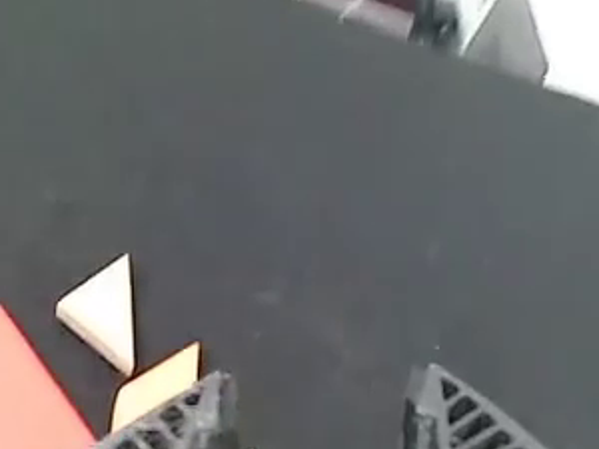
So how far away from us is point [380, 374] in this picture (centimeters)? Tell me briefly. I'd say 33.1 cm.
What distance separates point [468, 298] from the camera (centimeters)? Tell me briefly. 37.1 cm, roughly.
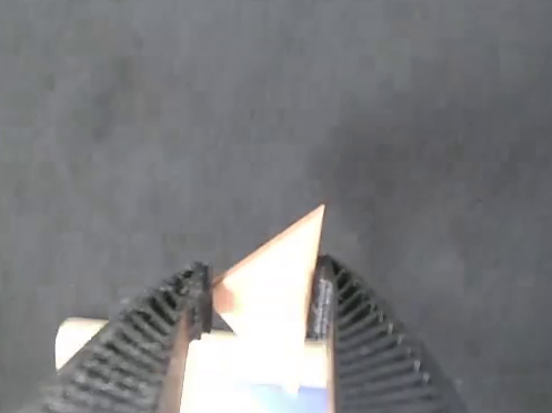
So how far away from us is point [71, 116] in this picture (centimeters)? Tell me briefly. I'd say 16.5 cm.
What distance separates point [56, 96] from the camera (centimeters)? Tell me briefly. 16.4 cm, roughly.
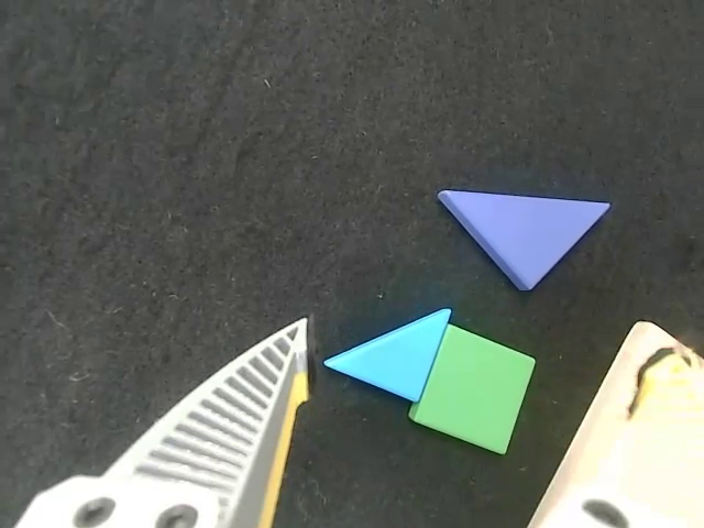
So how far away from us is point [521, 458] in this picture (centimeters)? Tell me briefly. I'd say 17.9 cm.
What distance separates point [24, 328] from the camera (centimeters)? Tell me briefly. 15.7 cm, roughly.
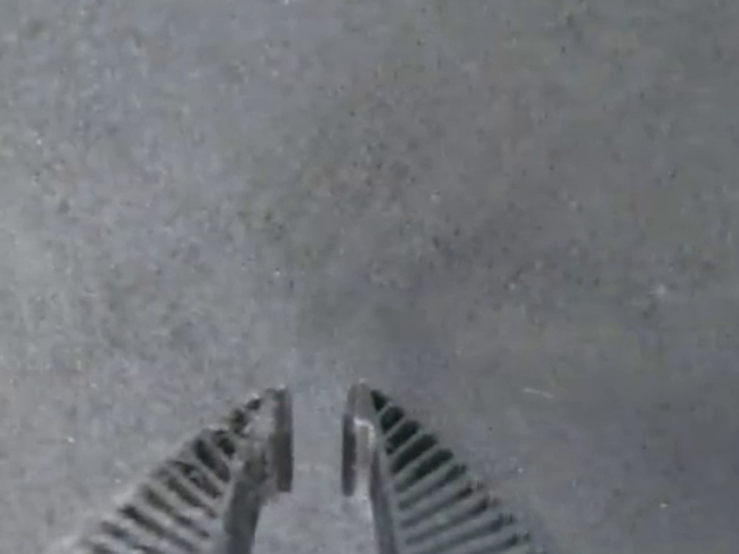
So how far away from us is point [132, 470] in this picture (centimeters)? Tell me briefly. I'd say 14.6 cm.
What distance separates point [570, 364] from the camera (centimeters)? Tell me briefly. 13.8 cm, roughly.
